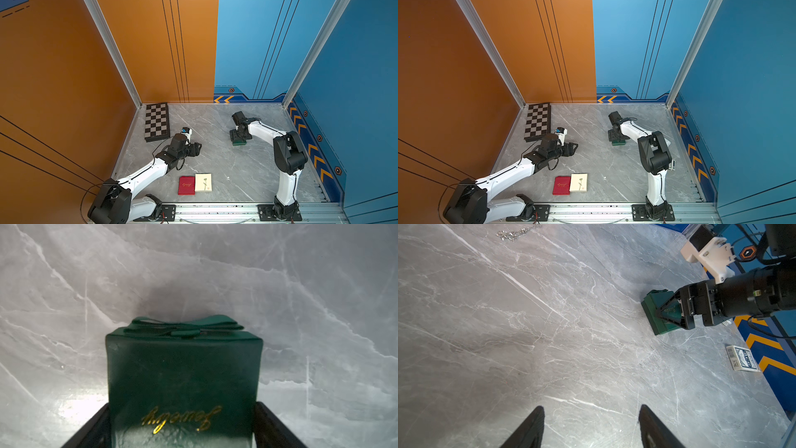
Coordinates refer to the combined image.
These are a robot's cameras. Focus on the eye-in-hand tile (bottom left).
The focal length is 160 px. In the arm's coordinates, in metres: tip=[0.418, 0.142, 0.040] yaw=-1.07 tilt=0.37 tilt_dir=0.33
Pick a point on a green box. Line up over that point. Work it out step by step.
Green box: at (182, 368)
Spot straight below the gripper: (184, 411)
Gap right in the picture ≈ -0.002 m
Gap up in the picture ≈ 0.028 m
Picture right, in the arm's axes = (cos(yaw), sin(yaw)) = (cos(-1.07), sin(-1.07)) = (0.480, -0.877)
Picture up, in the arm's axes = (-sin(yaw), cos(yaw)) = (0.877, 0.480)
Move = gap right × picture right + gap up × picture up = -0.002 × (0.480, -0.877) + 0.028 × (0.877, 0.480) = (0.024, 0.015) m
New position = tip + move = (0.418, 0.142) + (0.024, 0.015) = (0.442, 0.157) m
Length of the move = √(0.024² + 0.015²) = 0.028 m
Lined up before the move (within 0.02 m)? 0.028 ≥ 0.02, so no
